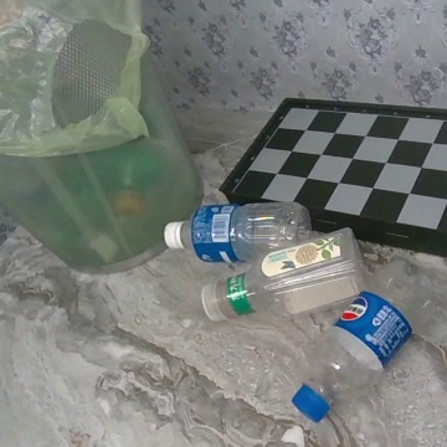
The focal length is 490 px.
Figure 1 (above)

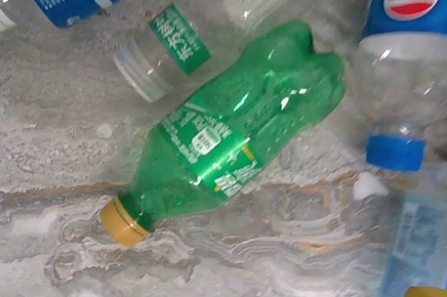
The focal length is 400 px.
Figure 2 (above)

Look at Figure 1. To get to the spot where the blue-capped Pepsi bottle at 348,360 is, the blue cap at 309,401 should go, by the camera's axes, 3 cm to the right, 3 cm up and 0 cm back.
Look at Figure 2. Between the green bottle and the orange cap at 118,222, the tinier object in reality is the orange cap.
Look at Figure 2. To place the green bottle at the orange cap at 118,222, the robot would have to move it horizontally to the left in the image.
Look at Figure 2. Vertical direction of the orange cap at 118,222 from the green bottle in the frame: down
